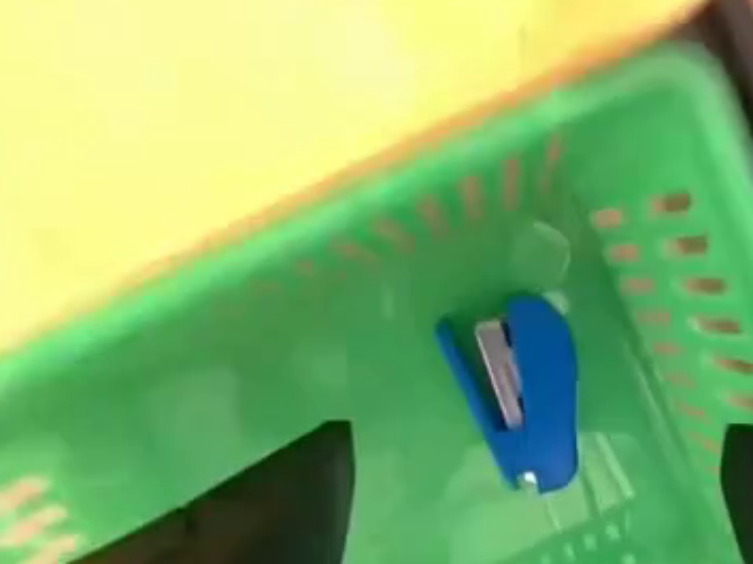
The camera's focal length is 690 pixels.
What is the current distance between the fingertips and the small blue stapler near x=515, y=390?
Around 3.1 cm.

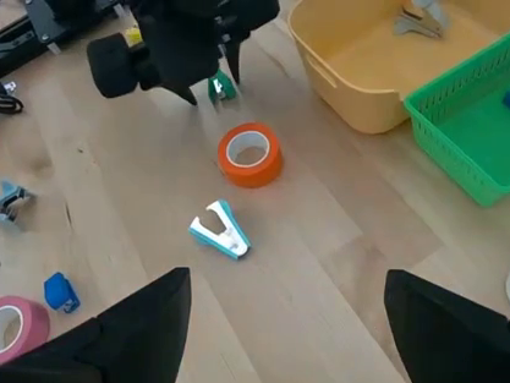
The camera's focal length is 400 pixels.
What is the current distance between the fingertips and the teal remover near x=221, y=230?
Around 27.5 cm.

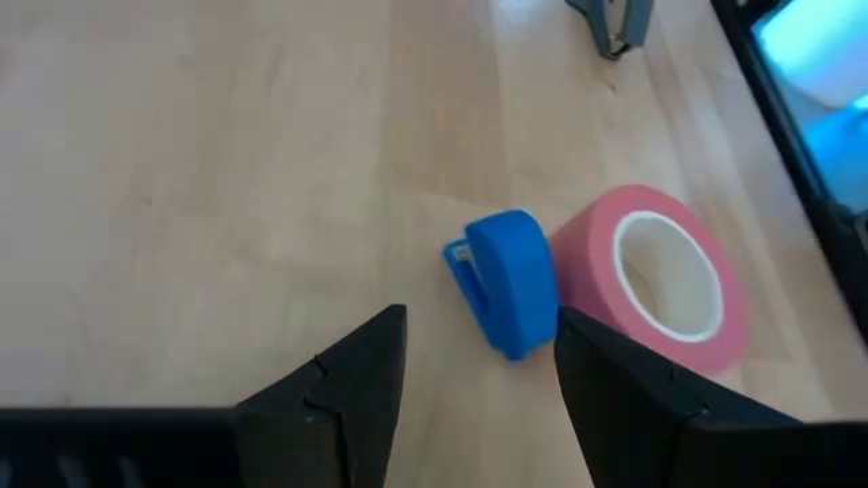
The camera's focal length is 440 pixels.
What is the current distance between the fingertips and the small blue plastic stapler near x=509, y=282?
Around 1.3 cm.

